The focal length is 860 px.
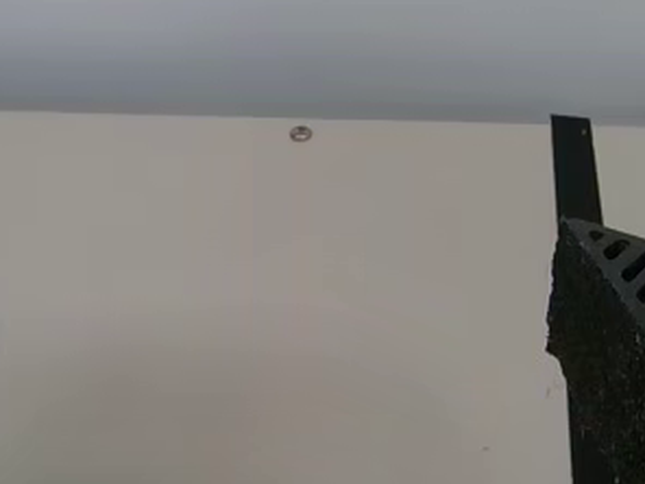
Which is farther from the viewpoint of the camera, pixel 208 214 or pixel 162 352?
pixel 208 214

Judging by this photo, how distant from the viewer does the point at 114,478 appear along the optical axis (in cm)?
36.9

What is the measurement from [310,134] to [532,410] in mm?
240

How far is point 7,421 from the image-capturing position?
0.397 m

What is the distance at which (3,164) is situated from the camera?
54.8 centimetres

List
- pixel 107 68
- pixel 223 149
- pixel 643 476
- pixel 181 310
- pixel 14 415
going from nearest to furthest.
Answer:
pixel 643 476 < pixel 14 415 < pixel 181 310 < pixel 223 149 < pixel 107 68

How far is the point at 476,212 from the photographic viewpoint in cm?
47.5

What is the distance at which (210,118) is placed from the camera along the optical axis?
0.567 m

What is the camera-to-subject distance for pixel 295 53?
58.6 cm

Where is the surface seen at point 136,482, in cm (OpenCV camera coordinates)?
(-8.0, 10.4, 36.6)

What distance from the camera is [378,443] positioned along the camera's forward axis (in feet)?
1.217

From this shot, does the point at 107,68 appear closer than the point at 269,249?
No

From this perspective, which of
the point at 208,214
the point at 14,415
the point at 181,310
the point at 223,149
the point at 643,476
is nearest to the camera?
the point at 643,476

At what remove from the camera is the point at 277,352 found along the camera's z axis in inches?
16.31

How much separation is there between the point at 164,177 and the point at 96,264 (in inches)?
3.07

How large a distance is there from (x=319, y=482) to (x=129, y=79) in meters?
0.365

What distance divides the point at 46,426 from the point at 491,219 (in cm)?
25.2

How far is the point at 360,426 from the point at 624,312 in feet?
0.951

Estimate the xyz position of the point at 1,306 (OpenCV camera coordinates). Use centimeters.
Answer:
(-17.1, 3.4, 45.4)

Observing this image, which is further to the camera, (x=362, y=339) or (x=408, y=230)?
(x=408, y=230)

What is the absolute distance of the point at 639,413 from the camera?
0.314 feet

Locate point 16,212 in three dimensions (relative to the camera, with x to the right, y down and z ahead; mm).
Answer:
(-183, -17, 511)

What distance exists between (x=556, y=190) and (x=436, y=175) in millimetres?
68
